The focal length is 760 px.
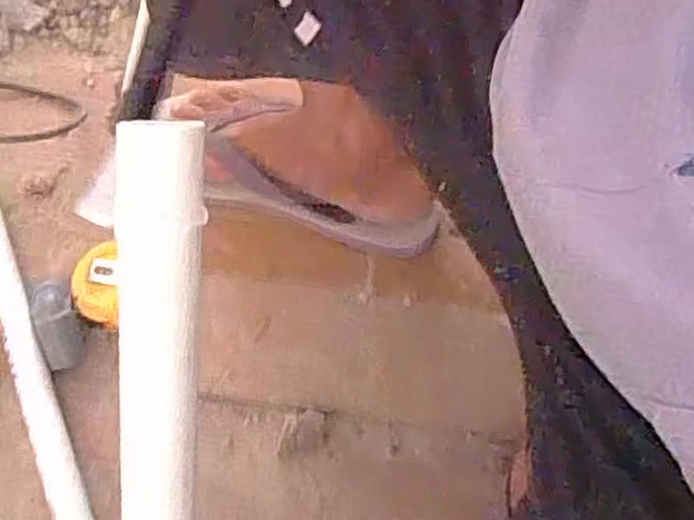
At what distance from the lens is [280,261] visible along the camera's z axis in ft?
1.966

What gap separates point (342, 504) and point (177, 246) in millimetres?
397

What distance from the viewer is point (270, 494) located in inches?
21.08

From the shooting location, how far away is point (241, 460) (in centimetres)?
53.7

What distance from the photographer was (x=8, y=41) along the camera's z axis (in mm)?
627

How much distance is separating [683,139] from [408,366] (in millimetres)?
371

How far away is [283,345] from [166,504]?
1.155ft

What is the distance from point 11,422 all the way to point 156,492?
1.162ft

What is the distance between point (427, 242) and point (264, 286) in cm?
12.9

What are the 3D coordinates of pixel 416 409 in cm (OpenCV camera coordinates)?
(4.5, 11.0, 57.6)

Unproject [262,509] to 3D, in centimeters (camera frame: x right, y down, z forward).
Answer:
(-6.2, 17.6, 53.0)

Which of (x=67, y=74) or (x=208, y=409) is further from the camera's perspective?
(x=67, y=74)

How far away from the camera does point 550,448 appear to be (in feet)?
1.218

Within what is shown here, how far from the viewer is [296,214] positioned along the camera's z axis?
0.592 meters

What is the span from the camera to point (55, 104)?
628mm

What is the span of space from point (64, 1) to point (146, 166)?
0.553 meters

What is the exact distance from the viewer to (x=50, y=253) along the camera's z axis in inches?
22.48

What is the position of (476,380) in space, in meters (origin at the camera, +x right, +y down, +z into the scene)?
(0.088, 0.089, 0.589)

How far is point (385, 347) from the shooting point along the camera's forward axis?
58.7 cm

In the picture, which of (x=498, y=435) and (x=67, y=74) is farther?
(x=67, y=74)
